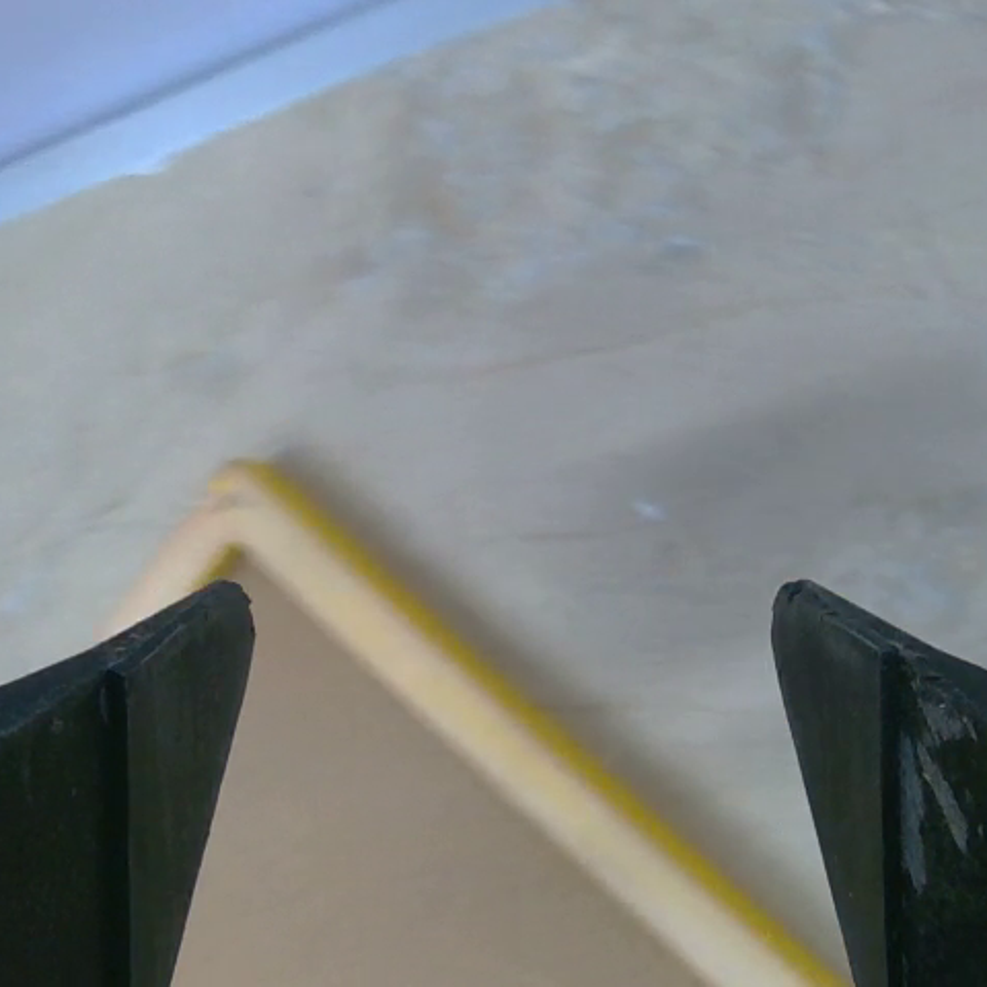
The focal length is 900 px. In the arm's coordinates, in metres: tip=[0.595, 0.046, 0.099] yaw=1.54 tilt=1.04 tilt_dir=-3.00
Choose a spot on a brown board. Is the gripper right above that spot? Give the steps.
Brown board: at (385, 879)
Going straight down, the gripper lands at: (603, 605)
Error right in the picture ≈ -0.060 m
Error up in the picture ≈ -0.072 m
Picture right, in the arm's axes = (cos(yaw), sin(yaw)) = (cos(1.54), sin(1.54)) = (0.031, 1.000)
Picture up, in the arm's axes = (-sin(yaw), cos(yaw)) = (-1.000, 0.031)
Move = error right × picture right + error up × picture up = -0.060 × (0.031, 1.000) + (-0.072) × (-1.000, 0.031) = (0.070, -0.062) m
New position = tip + move = (0.595, 0.046) + (0.070, -0.062) = (0.665, -0.016) m
Length of the move = √(0.070² + (-0.062)²) = 0.094 m
Lined up (within 0.02 m)? 0.094 ≥ 0.02, so no
